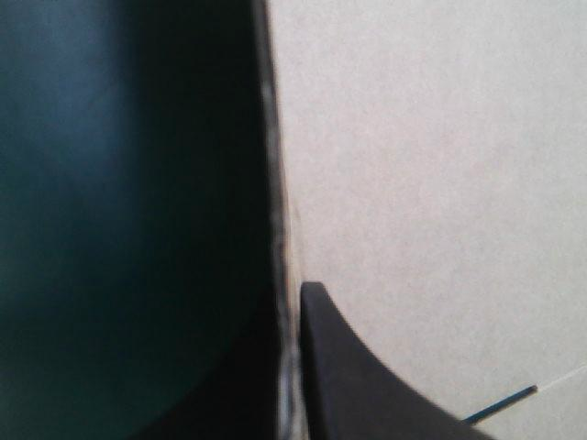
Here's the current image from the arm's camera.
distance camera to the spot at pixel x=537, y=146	21 cm.
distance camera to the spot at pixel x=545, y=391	22 cm.
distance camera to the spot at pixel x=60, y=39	13 cm.
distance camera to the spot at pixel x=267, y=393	7 cm.
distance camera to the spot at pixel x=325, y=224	17 cm.
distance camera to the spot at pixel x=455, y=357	20 cm.
